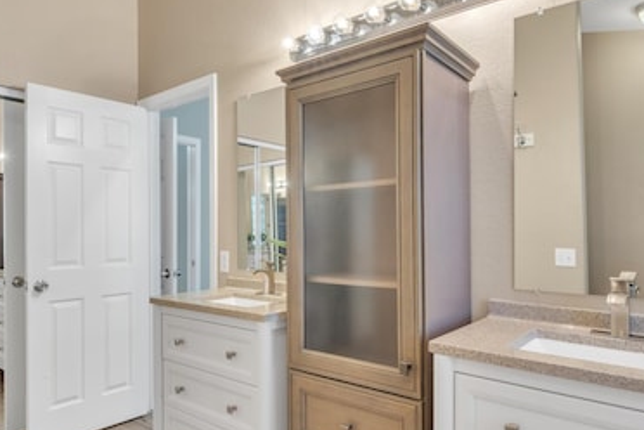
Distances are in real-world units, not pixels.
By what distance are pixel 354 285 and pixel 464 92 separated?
824mm

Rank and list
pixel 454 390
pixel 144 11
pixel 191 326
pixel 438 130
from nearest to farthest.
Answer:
pixel 454 390 < pixel 438 130 < pixel 191 326 < pixel 144 11

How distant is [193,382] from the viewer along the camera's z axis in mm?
2011

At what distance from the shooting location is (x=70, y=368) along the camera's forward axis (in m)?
2.71

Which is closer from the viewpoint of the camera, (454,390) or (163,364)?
(454,390)

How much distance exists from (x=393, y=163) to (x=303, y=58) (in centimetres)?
102

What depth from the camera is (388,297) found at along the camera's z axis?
1591mm

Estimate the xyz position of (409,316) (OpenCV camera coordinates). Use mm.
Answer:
(272, 321, 1477)

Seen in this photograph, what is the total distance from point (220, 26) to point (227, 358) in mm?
1952

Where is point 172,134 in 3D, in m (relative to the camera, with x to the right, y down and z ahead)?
(-1.08, -0.57, 3.38)

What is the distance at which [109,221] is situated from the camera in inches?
116

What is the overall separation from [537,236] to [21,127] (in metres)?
2.87

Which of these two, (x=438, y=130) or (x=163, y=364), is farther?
(x=163, y=364)

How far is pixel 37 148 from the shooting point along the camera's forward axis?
2639 millimetres

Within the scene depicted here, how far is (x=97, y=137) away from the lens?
9.60 ft

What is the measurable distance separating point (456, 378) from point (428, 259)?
367 mm

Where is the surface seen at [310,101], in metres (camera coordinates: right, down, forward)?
(-0.04, -0.41, 1.77)

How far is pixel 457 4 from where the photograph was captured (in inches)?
74.1

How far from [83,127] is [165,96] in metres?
0.55

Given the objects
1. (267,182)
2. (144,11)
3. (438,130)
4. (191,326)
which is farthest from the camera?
(144,11)

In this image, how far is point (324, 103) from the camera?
5.76 ft

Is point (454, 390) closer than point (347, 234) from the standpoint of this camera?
Yes

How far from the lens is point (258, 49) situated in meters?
2.62
